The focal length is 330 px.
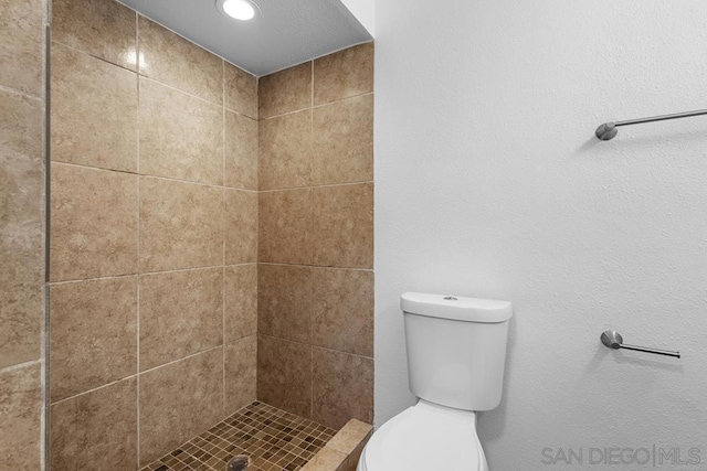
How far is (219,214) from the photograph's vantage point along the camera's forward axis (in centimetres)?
160

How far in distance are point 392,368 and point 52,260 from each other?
4.30 ft

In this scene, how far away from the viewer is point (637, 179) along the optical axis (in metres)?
1.03

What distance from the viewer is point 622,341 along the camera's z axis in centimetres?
104

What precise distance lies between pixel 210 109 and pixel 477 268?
55.1 inches

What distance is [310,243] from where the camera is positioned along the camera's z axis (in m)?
1.62

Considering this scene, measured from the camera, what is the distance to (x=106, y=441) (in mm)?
1198

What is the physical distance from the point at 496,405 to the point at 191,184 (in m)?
1.51

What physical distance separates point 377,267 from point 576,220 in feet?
2.50

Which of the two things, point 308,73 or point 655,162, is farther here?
point 308,73

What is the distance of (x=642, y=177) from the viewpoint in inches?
40.2

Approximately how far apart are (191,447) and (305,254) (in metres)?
0.98

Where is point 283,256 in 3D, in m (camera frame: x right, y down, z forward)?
(-0.37, 0.11, 1.72)

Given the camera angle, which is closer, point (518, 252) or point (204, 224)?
point (518, 252)

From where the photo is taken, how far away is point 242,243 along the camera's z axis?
5.67 ft

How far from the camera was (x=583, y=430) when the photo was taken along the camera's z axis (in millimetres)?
1099

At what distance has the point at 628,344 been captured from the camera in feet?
3.40

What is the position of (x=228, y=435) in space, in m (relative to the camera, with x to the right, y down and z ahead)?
(-0.58, 0.93, 1.53)

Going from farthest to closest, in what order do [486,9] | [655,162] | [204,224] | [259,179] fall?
[259,179] → [204,224] → [486,9] → [655,162]

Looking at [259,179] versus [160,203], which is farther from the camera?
[259,179]

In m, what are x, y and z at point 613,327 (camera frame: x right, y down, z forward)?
(0.84, 0.30, 1.06)

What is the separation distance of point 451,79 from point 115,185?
4.42 feet

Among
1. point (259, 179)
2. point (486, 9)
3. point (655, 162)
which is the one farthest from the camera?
point (259, 179)
